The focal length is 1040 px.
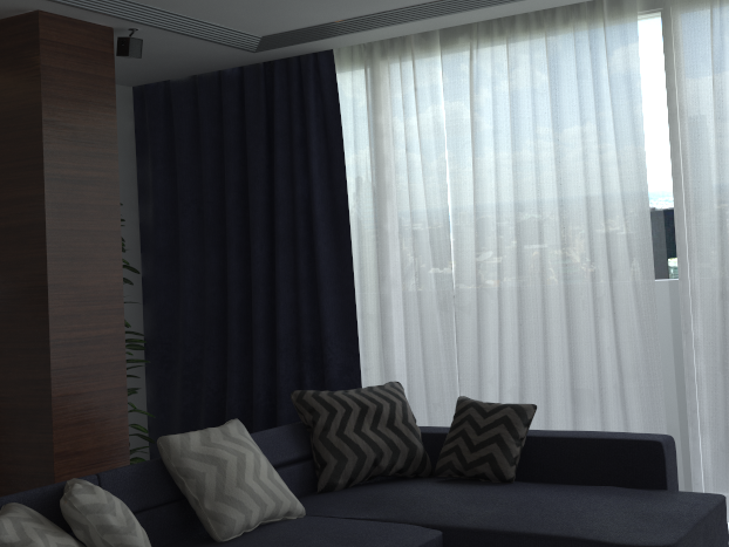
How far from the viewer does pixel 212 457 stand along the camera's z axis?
3.95 m

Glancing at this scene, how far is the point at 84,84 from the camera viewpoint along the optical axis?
499cm

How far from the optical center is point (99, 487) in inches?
132

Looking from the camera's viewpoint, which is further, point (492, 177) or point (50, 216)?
point (492, 177)

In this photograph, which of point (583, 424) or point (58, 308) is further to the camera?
point (583, 424)

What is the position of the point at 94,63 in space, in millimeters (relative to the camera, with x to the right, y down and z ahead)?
(-1304, -1017, 5045)

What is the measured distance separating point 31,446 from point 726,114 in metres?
3.53

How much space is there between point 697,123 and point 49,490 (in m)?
3.22

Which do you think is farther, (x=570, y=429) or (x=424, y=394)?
(x=424, y=394)

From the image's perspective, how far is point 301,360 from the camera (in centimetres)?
602

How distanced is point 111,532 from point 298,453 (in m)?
1.45

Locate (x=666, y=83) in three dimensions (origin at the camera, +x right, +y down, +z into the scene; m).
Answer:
(1.49, -0.93, 4.99)

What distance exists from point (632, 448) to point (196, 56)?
324 centimetres

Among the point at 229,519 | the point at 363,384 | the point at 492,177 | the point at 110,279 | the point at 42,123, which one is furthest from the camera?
the point at 363,384

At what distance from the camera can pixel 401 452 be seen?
187 inches

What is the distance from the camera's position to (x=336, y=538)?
3.79 m

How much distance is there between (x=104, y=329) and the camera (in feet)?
16.5

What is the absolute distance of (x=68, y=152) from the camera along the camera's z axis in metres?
4.90

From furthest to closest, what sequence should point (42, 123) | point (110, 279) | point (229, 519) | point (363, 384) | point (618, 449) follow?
point (363, 384) > point (110, 279) > point (42, 123) > point (618, 449) > point (229, 519)

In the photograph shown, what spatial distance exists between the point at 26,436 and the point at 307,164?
218cm

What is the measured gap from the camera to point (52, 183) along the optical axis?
4807 millimetres

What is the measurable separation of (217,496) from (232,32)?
253 cm

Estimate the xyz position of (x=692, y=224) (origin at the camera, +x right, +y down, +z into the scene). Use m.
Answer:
(1.54, -0.23, 4.80)
